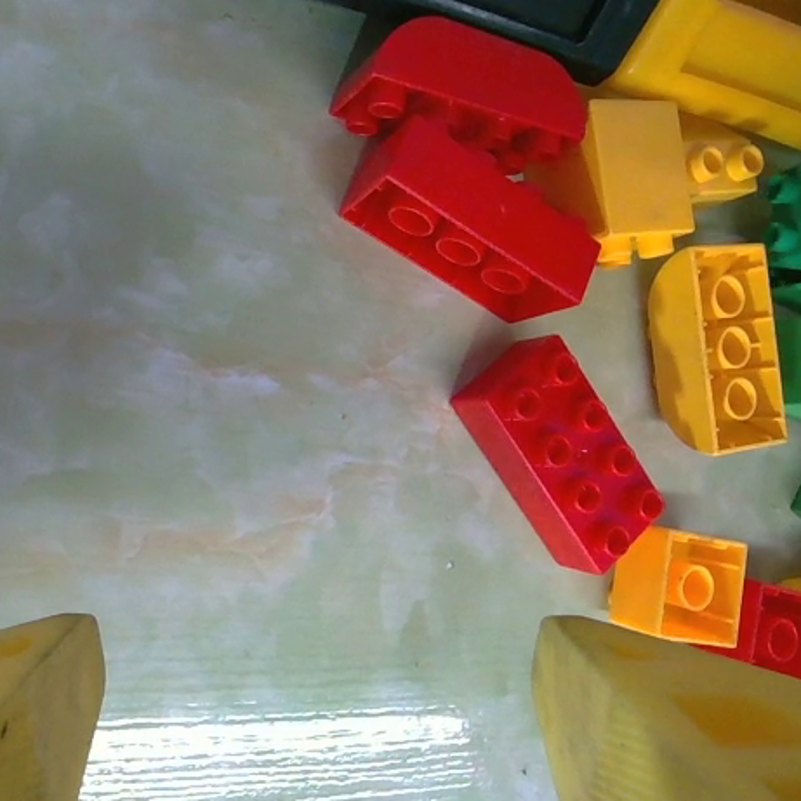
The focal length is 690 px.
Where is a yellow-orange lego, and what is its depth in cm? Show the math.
Location: (716, 367)
Edge pixels: (702, 247), (726, 453)
Span in pixels = sqrt((726 - 702)**2 + (453 - 247)**2) = 207 px
Physical span ~ 6.4 cm
Depth = focal length * physical span / span in pixels = 690 * 6.4 / 207 = 21.3 cm
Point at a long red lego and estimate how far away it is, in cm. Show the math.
Location: (536, 416)
Edge pixels: (499, 360), (623, 551)
Span in pixels = sqrt((623 - 499)**2 + (551 - 360)**2) = 228 px
Physical span ~ 6.5 cm
Depth = focal length * physical span / span in pixels = 690 * 6.5 / 228 = 19.7 cm
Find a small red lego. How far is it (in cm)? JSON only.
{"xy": [501, 94], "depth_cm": 17.4}
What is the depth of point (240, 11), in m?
0.187
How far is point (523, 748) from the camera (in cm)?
20.3
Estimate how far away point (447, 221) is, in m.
0.181
